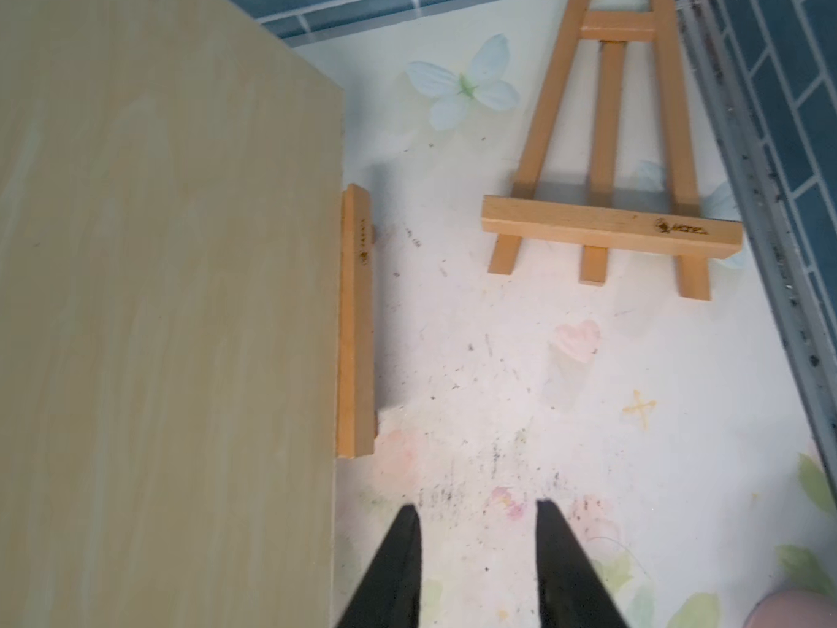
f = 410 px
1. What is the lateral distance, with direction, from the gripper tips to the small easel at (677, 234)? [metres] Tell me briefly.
0.155 m to the right or so.
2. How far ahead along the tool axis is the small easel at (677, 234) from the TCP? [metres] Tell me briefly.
That'd be 0.233 m.
